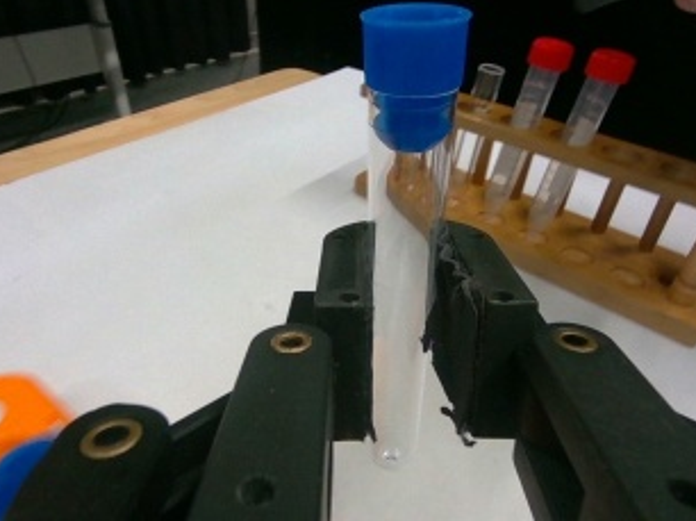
1. The wooden rack at pixel (649, 283) stays put; to reach it, must the blue cap at pixel (415, 32) move farther from the camera or closer to it?
A. farther
B. closer
A. farther
2. With respect to the wooden rack at pixel (649, 283), is the blue cap at pixel (415, 32) on the right or the left as seen in the photo?
A. right
B. left
B. left
3. With an aperture of 3 cm, is the gripper wide enough for the blue cap at pixel (415, 32)?
A. Yes
B. No
A. Yes
4. The blue cap at pixel (415, 32) stays where it is. Does the wooden rack at pixel (649, 283) need to move up or down in the image to get there?
A. down
B. up
B. up
